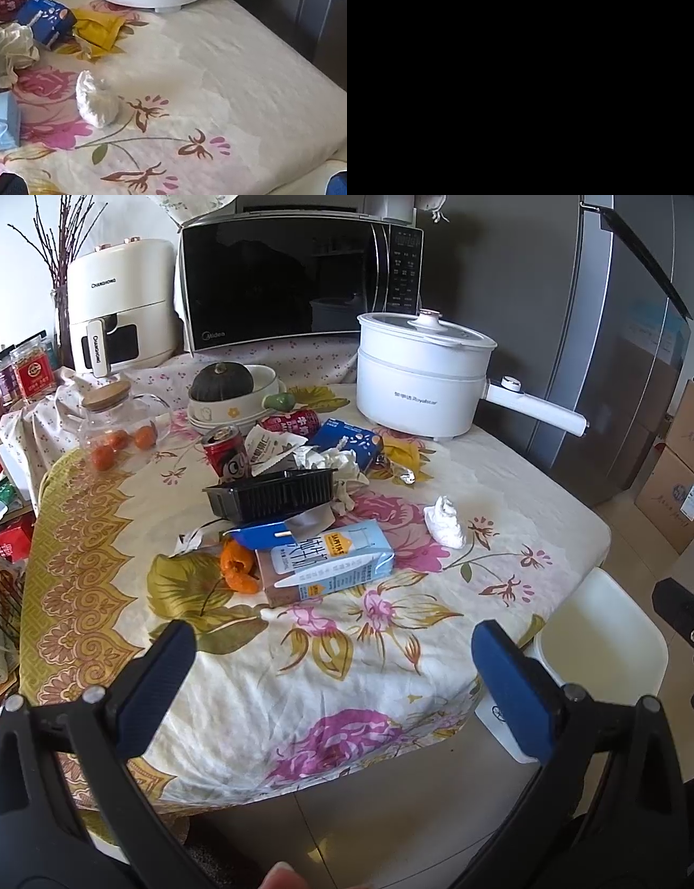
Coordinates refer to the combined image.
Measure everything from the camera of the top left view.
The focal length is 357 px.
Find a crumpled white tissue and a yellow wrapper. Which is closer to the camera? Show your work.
Crumpled white tissue: pixel (96, 102), depth ~ 33.3 cm
Yellow wrapper: pixel (99, 29), depth ~ 46.6 cm
Depths: 33.3 < 46.6
Closer: crumpled white tissue
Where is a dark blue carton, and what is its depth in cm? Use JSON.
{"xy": [47, 17], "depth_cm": 44.7}
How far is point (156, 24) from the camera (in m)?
0.508
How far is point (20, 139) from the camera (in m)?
0.331
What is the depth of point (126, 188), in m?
0.295
